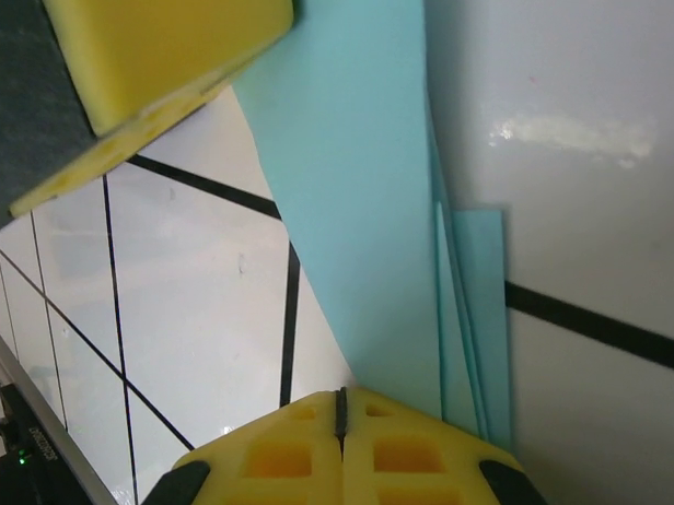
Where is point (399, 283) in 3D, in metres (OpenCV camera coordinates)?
(0.011, 0.006, 0.079)

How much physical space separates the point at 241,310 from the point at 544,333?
7.6 cm

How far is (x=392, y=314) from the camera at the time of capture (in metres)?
0.08

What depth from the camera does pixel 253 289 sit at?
0.11 metres

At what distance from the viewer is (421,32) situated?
66 millimetres

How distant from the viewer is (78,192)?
176 millimetres

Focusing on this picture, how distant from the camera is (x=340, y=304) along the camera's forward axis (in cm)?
9.0

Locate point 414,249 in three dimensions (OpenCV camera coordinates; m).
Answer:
(0.013, 0.000, 0.075)

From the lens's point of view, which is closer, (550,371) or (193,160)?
(550,371)

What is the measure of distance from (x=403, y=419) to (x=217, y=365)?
0.241 ft

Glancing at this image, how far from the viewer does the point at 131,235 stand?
0.15 meters

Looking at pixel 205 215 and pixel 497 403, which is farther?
pixel 205 215

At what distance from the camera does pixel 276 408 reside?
4.53 inches

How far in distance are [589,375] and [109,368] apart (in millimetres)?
200

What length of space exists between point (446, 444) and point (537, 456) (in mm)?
16

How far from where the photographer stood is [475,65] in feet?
0.21

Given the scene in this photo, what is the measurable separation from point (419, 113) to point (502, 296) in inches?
1.25

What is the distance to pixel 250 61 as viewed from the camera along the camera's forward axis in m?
0.08

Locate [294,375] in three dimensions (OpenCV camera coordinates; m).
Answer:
(-0.010, 0.030, 0.106)

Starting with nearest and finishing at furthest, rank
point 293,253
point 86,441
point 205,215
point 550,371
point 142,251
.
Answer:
point 550,371 → point 293,253 → point 205,215 → point 142,251 → point 86,441

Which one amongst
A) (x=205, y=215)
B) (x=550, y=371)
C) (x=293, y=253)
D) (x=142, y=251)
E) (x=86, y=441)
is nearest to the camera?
(x=550, y=371)

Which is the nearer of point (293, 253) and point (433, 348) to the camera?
point (433, 348)

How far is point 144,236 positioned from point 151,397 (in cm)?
7.0
